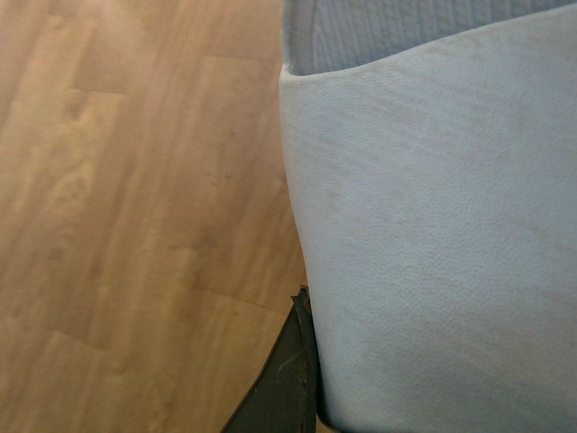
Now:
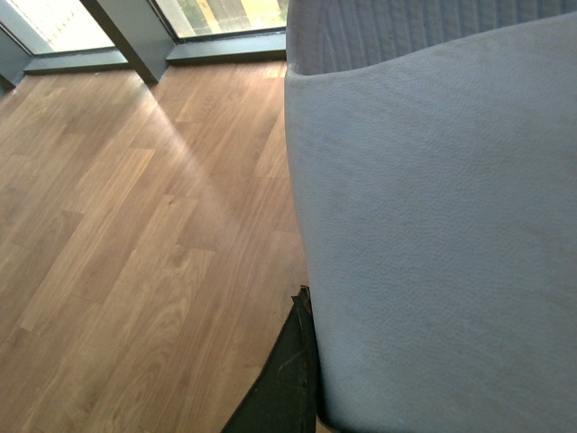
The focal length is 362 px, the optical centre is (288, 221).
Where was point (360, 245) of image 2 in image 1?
moved
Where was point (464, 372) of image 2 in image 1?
moved
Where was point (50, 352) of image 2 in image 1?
out of view
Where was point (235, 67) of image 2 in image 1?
out of view
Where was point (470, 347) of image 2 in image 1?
moved
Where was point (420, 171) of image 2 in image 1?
moved
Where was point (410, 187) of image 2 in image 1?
moved
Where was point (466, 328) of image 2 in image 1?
moved
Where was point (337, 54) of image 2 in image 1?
moved
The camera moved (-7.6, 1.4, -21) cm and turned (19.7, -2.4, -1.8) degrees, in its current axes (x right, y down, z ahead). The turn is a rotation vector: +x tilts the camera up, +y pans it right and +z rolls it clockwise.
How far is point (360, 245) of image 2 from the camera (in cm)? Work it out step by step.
Same point in image 1: it moved, so can't triangulate
Estimated depth ~ 7.2 cm
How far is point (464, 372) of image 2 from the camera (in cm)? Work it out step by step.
Same point in image 1: it moved, so can't triangulate
Estimated depth ~ 6.4 cm
